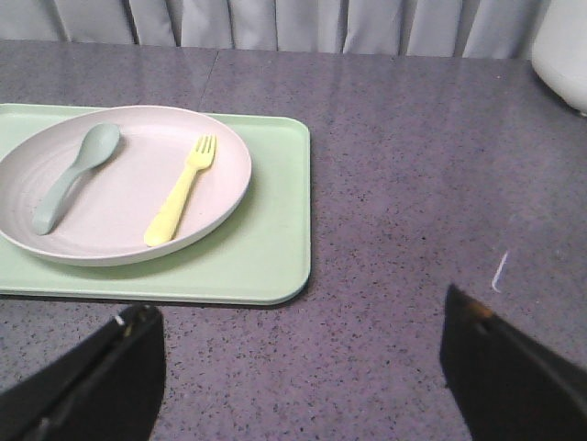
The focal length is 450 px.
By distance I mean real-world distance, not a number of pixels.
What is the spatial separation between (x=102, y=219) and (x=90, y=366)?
13.24 inches

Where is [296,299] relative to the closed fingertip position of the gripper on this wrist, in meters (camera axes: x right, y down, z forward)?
(0.002, 0.035, 0.223)

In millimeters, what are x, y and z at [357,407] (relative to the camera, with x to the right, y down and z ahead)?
(41, 122, 280)

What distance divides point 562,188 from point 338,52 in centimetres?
37.7

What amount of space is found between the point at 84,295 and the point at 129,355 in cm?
26.3

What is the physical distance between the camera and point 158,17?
68.5 centimetres

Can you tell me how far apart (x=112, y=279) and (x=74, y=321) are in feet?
0.128

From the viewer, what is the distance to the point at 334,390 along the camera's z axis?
0.289 m

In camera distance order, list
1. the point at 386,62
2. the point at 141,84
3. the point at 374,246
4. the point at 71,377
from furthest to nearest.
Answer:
the point at 386,62 > the point at 141,84 > the point at 374,246 > the point at 71,377

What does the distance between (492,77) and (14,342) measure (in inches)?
25.18

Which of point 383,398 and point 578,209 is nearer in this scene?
point 383,398

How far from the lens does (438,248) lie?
38.6cm

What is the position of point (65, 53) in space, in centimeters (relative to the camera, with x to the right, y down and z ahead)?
(-32.0, -22.1, 64.7)

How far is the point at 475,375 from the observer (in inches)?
3.81

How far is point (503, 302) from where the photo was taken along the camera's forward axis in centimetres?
34.5

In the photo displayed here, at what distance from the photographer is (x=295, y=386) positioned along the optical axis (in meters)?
0.289

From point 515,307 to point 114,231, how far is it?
324 mm

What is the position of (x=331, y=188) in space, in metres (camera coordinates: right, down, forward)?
(0.040, -0.021, 0.442)

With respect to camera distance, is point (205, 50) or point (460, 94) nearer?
point (460, 94)

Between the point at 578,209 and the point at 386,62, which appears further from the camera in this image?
the point at 386,62

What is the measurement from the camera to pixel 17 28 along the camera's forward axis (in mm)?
697

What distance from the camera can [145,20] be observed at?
2.259ft

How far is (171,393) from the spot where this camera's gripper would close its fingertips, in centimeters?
20.1

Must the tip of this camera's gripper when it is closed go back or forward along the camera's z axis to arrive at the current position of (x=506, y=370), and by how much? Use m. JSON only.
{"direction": "back", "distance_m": 0.032}

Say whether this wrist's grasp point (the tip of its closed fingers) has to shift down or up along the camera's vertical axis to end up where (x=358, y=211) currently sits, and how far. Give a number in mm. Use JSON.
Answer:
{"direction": "up", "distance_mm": 30}

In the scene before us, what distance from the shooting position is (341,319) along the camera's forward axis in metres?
0.328

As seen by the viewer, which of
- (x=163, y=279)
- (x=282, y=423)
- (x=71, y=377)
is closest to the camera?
(x=71, y=377)
